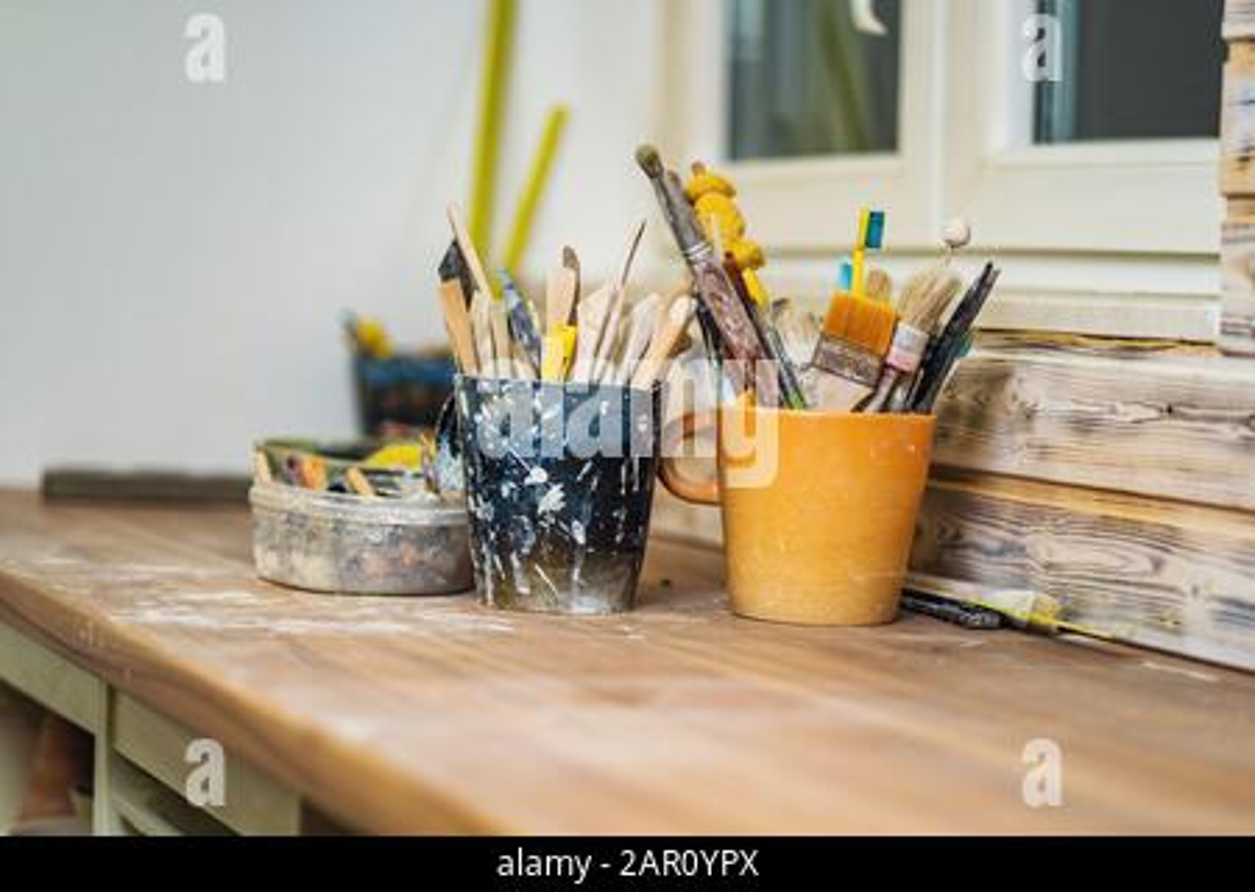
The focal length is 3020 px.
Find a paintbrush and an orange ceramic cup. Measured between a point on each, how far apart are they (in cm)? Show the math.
Paintbrush: pixel (712, 285), depth ≈ 138.4 cm
Orange ceramic cup: pixel (812, 508), depth ≈ 136.5 cm
Gap across the image ≈ 11.1 cm
Depth gap = 138.4 − 136.5 = 1.9 cm
Distance = √(gap across the image² + depth gap²) = √(11.1² + 1.9²) = 11.3 cm
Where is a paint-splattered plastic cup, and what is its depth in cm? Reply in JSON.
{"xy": [559, 491], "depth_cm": 138.2}
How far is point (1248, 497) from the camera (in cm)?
130.0
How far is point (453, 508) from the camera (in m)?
1.45
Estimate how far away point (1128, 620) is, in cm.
136.6
